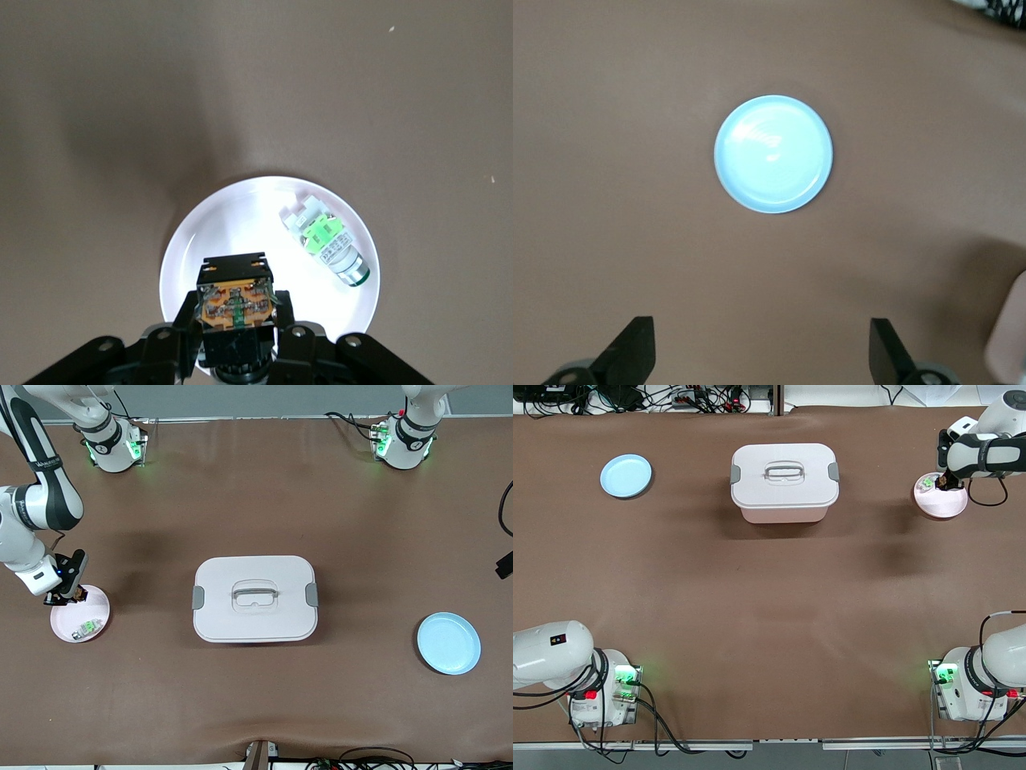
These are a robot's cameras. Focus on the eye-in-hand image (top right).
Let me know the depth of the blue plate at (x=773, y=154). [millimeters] 592 millimeters.
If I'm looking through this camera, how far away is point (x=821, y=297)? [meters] 0.603 meters.
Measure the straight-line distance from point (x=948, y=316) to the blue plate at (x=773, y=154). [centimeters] 39.2 centimeters.
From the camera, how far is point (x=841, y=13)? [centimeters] 57.5 centimeters.
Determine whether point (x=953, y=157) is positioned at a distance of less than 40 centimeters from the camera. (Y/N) N.
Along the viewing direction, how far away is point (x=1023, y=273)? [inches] 21.5 inches.
